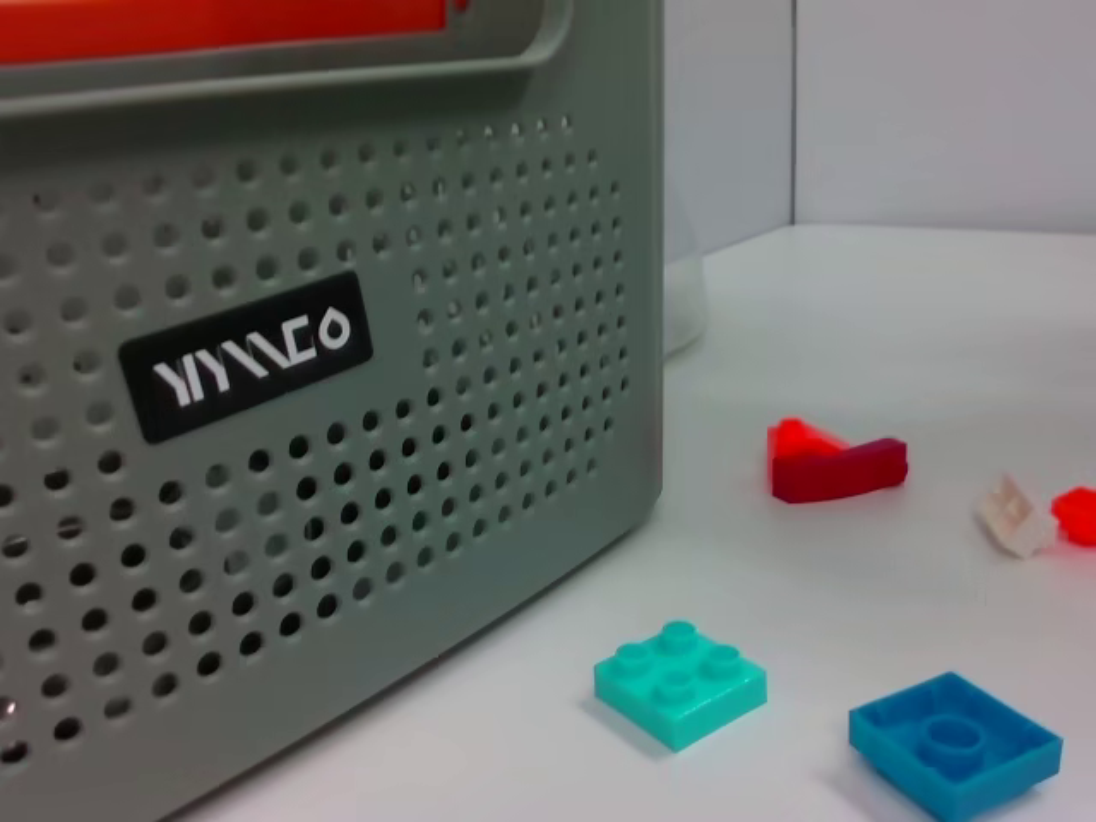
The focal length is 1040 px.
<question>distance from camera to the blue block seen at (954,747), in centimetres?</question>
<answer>22.9 centimetres</answer>
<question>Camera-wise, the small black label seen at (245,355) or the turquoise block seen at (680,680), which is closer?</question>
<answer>The small black label</answer>
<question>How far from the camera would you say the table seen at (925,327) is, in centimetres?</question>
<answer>57.3 centimetres</answer>
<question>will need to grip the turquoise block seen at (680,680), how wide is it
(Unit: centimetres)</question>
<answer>3.4 centimetres</answer>
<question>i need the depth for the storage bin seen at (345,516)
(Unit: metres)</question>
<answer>0.252 metres</answer>
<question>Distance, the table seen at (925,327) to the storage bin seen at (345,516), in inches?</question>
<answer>16.5 inches</answer>
